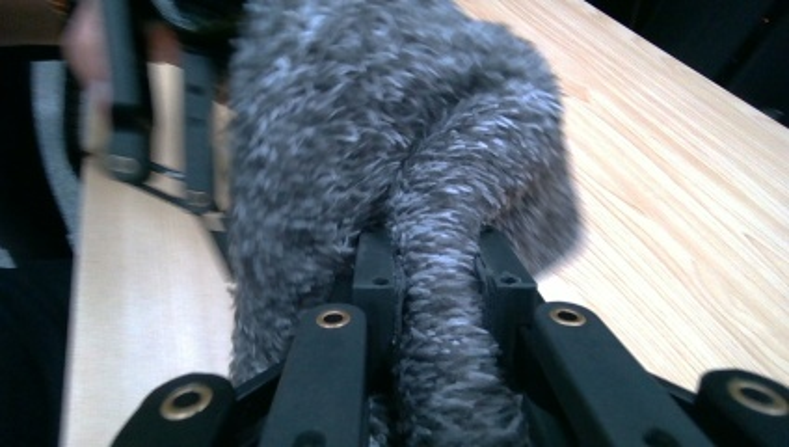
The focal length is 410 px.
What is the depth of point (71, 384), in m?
0.177
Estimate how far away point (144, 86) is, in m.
0.123
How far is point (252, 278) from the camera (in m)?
0.095
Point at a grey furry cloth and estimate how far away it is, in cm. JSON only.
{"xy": [395, 105], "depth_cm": 9.1}
